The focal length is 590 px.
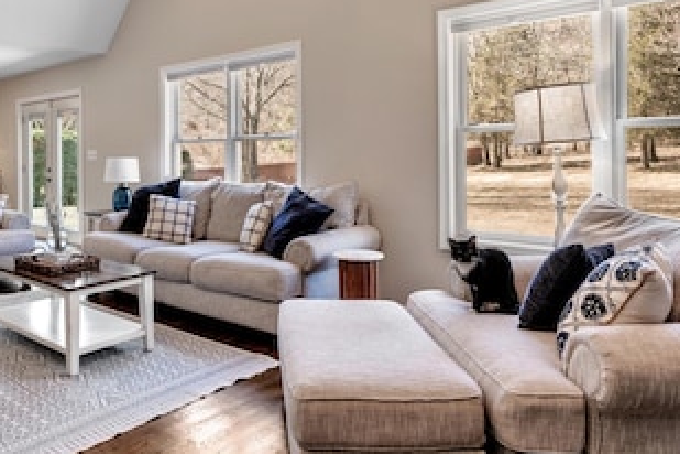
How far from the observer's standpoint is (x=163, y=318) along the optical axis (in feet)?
13.5

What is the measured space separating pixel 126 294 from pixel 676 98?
3.95 m

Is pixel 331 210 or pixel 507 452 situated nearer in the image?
pixel 507 452

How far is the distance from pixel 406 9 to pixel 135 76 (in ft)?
10.4

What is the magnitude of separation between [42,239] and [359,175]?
516 cm

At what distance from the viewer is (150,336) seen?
3.35 m

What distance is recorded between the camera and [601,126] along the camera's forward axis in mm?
3564

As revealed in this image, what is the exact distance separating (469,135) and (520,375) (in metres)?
2.30

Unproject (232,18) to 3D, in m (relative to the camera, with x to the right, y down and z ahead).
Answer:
(-0.96, -1.83, 4.92)

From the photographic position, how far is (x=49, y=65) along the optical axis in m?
6.73

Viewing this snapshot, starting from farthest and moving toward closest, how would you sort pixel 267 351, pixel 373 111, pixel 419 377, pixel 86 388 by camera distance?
1. pixel 373 111
2. pixel 267 351
3. pixel 86 388
4. pixel 419 377

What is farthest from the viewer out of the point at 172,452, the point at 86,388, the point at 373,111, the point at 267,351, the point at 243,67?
the point at 243,67

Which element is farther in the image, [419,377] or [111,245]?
[111,245]

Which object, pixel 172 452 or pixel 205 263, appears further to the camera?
pixel 205 263

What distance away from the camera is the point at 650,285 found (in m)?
2.14

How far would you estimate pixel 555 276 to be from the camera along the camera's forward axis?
2.52 m

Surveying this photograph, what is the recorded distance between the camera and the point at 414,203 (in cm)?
417

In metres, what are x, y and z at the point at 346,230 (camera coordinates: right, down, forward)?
(0.01, 0.00, 4.03)

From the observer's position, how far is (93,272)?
3321 millimetres

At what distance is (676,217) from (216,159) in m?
3.55

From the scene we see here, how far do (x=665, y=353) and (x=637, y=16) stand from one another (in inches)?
89.5

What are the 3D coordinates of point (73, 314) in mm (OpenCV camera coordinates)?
(-1381, 446, 2932)

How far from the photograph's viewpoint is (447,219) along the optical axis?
4.06 meters
